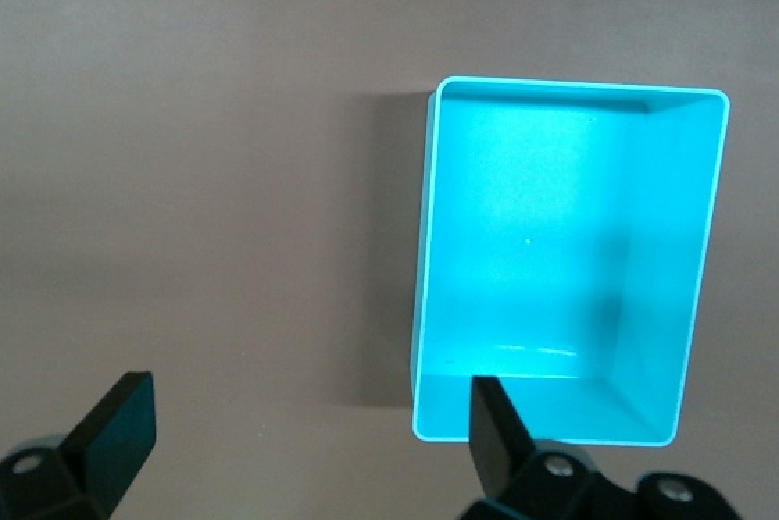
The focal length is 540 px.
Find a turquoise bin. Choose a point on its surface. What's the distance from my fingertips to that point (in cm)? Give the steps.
Where the fingertips would meet: at (317, 387), depth ~ 16.4 cm
Turquoise bin: at (567, 206), depth ~ 54.9 cm
Ahead = object depth - fingertip depth = 54.9 - 16.4 = 38.5 cm
Right of the fingertips ~ 23.0 cm
Down from the fingertips ~ -4.4 cm
Total distance = sqrt(ahead**2 + right**2 + down**2) = sqrt(38.5**2 + 23.0**2 + (-4.4)**2) = 45.1 cm
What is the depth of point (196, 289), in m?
0.559
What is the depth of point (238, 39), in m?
0.516
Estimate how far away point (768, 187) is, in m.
0.551
